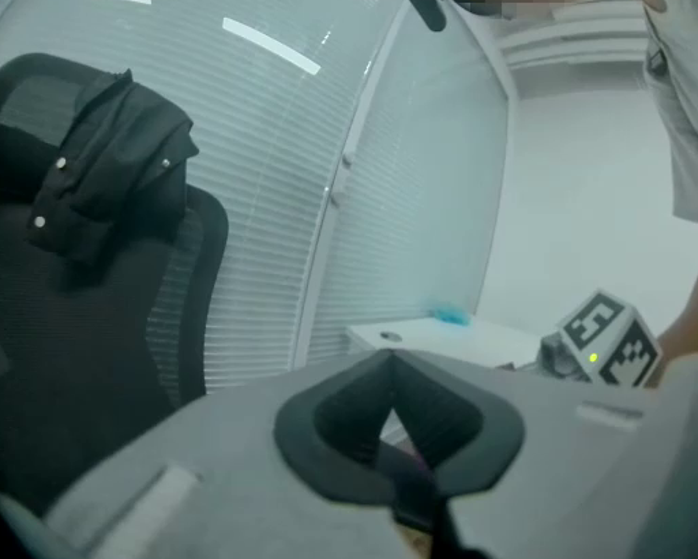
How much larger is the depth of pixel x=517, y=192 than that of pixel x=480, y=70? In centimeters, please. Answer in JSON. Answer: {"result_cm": 37.7}
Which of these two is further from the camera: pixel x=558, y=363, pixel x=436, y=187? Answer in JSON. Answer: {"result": "pixel x=436, y=187"}
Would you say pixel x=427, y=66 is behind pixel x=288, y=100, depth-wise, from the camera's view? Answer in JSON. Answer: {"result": true}
